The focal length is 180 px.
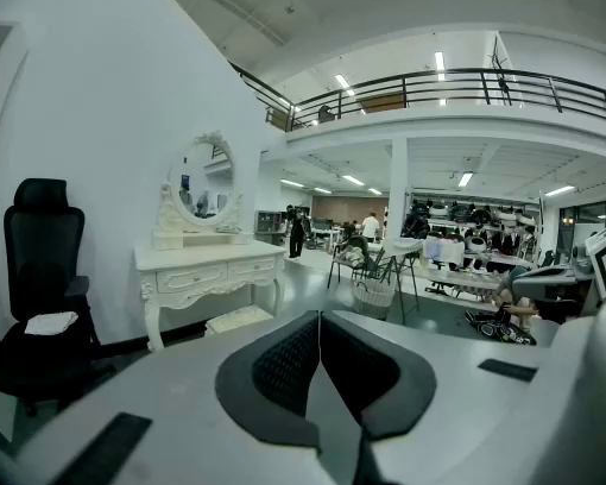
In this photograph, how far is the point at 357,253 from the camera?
2.39m

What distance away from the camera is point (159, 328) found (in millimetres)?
1110

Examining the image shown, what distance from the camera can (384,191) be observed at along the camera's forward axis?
15.889 ft

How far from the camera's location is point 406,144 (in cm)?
215.4

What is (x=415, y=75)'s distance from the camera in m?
1.92

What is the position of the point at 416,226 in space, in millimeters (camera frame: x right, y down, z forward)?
(1169, -150, 1651)

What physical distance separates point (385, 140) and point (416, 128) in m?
0.51

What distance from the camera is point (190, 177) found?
1.13 m

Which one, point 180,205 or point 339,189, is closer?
point 180,205

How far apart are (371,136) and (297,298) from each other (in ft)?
8.82

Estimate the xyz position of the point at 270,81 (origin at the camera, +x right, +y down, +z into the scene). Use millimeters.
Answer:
(-1026, -4609, 4013)

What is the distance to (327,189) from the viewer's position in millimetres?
5335

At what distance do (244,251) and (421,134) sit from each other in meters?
2.71

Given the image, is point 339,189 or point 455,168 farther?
point 339,189

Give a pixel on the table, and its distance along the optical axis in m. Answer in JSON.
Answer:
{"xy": [207, 271], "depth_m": 0.955}

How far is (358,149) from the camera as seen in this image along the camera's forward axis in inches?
120.07

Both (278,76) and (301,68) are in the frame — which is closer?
(301,68)

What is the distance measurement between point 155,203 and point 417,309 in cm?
284.4
